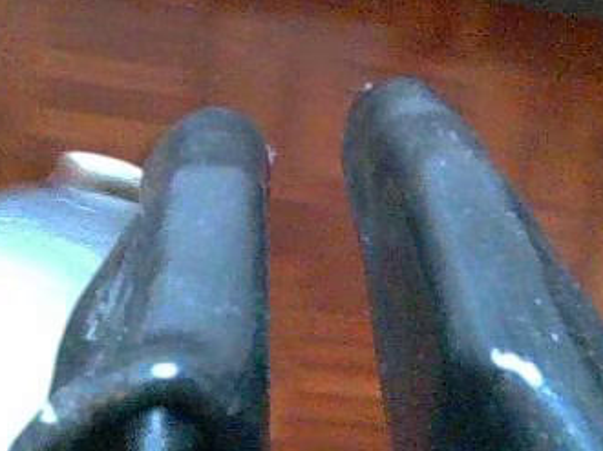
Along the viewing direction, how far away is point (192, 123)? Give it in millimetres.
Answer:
Maybe 82 mm.
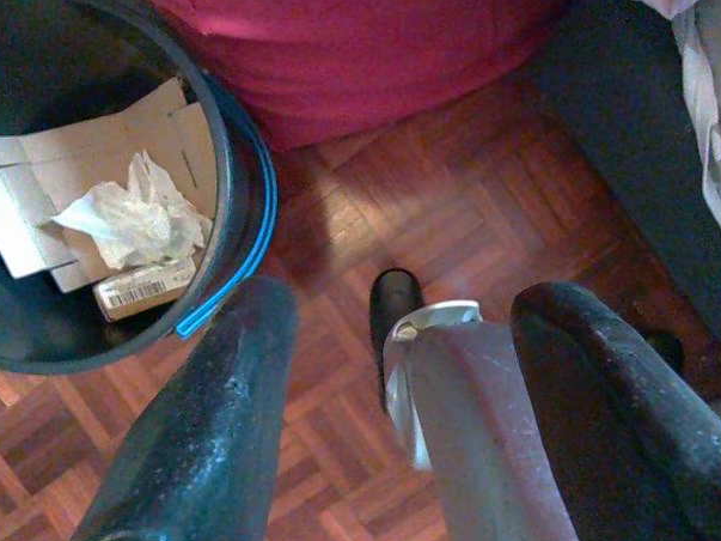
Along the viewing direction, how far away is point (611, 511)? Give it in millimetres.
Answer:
Maybe 66 mm.
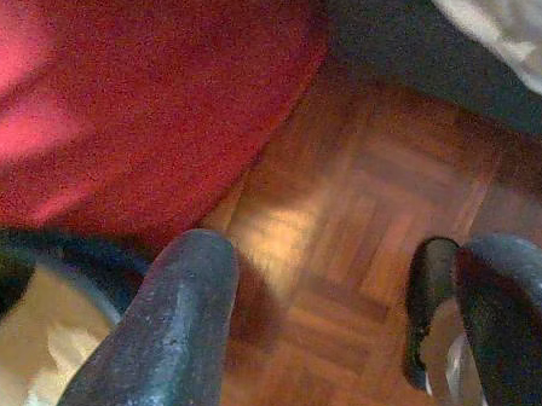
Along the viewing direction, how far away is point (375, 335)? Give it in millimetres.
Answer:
Maybe 627 mm.
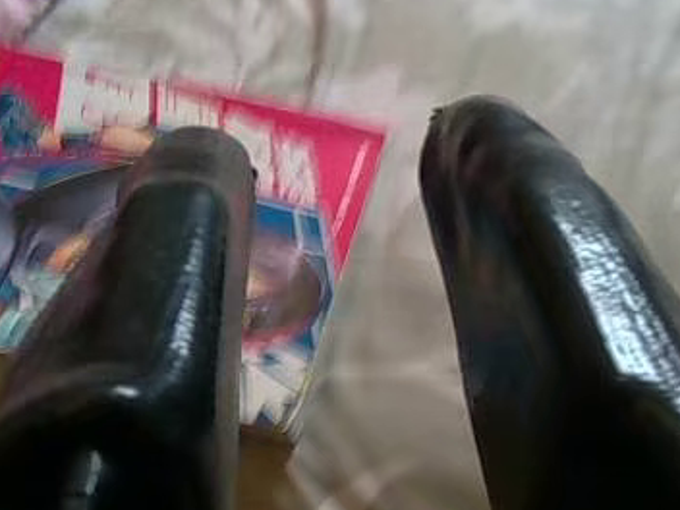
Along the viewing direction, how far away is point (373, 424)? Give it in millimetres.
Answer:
Maybe 282 mm.
